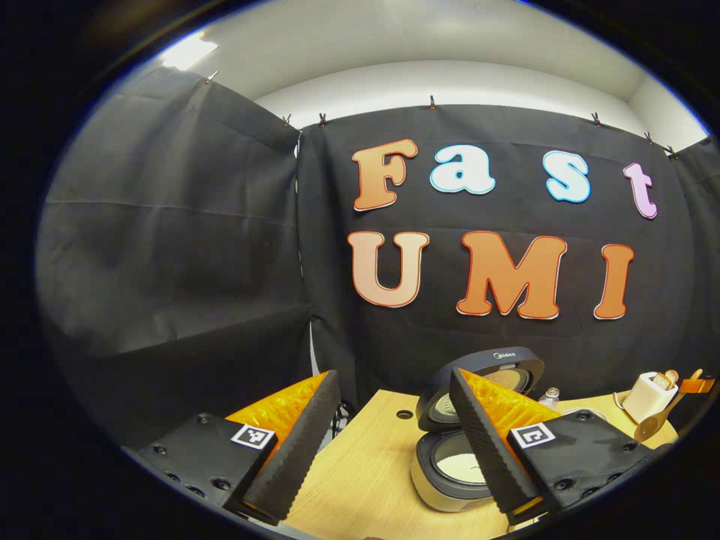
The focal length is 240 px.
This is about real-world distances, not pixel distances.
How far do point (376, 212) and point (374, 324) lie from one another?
0.503 meters

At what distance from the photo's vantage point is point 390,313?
2.948ft

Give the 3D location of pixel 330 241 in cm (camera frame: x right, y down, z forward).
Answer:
(-13.0, -13.8, 103.0)

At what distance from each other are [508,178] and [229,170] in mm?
965

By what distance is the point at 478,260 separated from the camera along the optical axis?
0.709 meters

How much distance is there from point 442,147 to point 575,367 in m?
1.072

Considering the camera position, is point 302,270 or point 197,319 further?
point 302,270

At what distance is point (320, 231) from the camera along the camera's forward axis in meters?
1.027

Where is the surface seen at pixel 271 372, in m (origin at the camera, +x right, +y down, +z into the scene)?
(-0.353, 0.443, 0.808)

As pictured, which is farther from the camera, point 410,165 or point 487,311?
point 410,165

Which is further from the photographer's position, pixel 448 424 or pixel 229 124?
pixel 229 124

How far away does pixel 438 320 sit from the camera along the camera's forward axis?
31.28 inches

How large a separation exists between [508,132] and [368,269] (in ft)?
2.728

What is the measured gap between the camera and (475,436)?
0.253ft

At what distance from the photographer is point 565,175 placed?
53.8cm

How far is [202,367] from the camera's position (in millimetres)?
542

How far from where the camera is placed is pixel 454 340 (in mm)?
767

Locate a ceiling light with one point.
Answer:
(190, 51)
